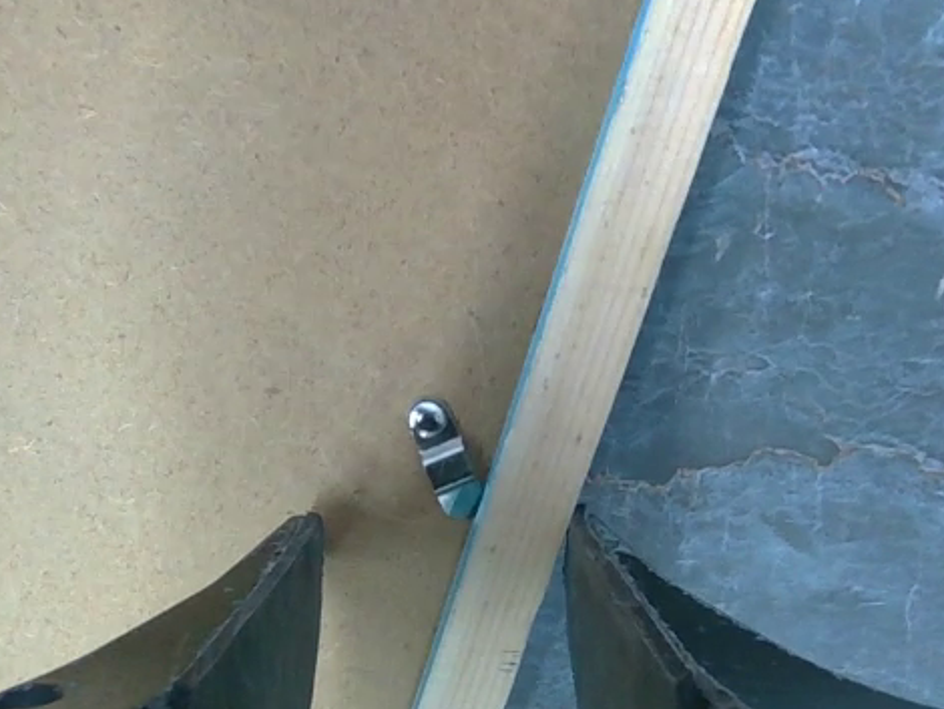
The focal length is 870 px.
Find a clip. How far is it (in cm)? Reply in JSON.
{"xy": [440, 450], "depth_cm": 15.5}
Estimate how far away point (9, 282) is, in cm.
15.0
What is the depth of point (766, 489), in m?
0.16
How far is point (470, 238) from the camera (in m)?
0.15
